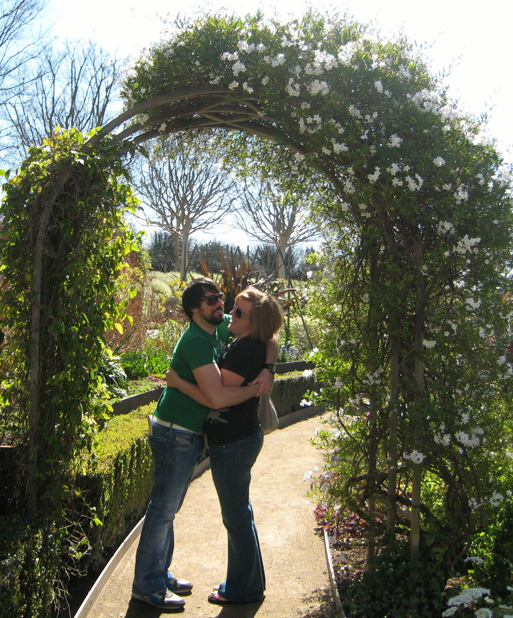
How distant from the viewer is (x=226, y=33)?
10.4ft

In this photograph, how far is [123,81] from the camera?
11.5ft

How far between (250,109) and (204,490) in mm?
3365

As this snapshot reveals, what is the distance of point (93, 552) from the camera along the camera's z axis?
128 inches

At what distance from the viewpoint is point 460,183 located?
2.80 m

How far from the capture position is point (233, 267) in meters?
10.1

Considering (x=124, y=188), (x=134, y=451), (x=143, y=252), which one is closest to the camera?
(x=124, y=188)

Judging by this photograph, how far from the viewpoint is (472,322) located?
9.20 ft

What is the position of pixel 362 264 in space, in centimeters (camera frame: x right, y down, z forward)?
(62, -26, 318)

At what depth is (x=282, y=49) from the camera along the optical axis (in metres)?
3.07

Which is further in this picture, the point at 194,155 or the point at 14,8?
the point at 14,8

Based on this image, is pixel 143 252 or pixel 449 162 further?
pixel 143 252

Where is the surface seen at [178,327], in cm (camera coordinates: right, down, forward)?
(-154, 37, 1070)

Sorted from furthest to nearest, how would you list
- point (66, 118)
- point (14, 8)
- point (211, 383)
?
point (66, 118) > point (14, 8) > point (211, 383)

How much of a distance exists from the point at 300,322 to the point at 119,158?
38.0 ft

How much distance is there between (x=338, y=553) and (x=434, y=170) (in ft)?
8.32

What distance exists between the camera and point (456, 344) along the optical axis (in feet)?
9.21

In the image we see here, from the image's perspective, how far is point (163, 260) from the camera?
28.6 m

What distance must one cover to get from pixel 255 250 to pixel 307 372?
20909 mm

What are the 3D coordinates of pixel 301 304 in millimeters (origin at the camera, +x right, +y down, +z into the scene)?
(1030, -105, 12367)

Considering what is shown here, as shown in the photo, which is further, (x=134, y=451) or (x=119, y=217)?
(x=134, y=451)

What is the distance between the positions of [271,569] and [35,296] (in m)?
2.25

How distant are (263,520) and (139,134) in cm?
307
